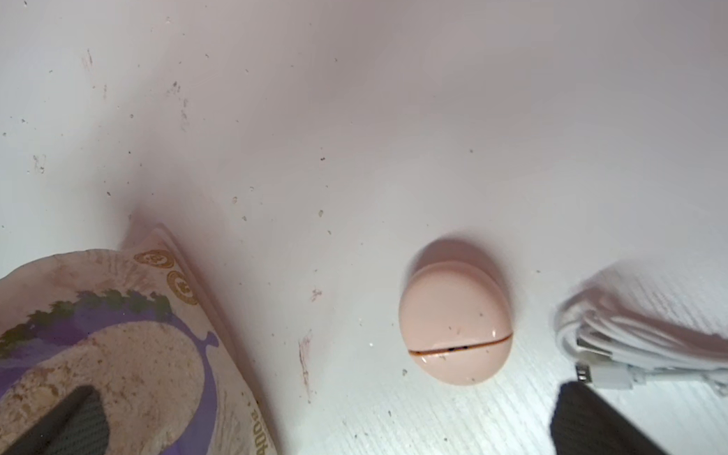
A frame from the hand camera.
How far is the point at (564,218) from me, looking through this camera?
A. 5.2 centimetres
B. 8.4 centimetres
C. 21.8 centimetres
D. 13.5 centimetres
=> C
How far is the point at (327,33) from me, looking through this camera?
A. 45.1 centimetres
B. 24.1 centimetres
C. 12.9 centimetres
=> B
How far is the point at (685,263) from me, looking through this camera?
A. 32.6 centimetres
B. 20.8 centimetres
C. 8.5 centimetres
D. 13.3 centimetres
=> B
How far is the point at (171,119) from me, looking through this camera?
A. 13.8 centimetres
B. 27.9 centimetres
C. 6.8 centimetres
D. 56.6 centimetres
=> B
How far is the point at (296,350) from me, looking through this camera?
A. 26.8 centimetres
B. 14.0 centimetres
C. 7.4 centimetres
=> A
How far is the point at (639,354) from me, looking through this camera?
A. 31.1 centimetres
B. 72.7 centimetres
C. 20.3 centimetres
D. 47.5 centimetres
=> C
